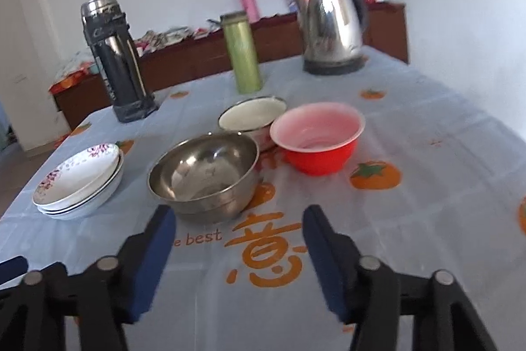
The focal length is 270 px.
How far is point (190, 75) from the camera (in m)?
2.329
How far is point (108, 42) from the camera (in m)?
0.562
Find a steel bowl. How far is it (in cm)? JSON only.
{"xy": [206, 178], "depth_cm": 31.3}
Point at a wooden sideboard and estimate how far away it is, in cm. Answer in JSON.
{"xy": [189, 60], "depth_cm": 226.5}
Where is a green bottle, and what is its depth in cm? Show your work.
Position in the image: (236, 27)
Edge pixels: (228, 55), (255, 49)
Apparent size = sqrt((255 - 228)^2 + (55 - 49)^2) = 28 px
Physical size ≈ 6.0 cm
Distance from the camera = focal length * physical size / apparent size = 270 * 6.0 / 28 = 57.9 cm
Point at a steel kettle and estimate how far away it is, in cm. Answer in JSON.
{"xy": [333, 18], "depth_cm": 54.0}
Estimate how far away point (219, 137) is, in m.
0.336
